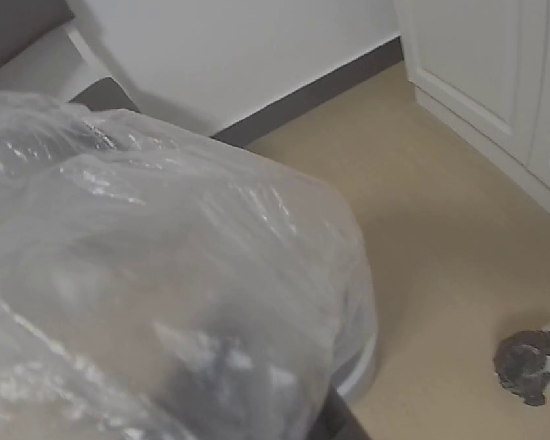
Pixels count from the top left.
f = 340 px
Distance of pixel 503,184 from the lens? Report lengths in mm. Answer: 662 mm.
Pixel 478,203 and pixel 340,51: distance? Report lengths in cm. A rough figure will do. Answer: 59 cm.
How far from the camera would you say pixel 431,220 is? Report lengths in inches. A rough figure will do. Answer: 27 in.
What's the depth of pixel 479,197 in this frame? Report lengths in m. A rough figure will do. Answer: 0.67 m.
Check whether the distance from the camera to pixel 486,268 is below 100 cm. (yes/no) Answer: Yes.
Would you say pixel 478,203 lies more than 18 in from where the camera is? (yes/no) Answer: Yes.
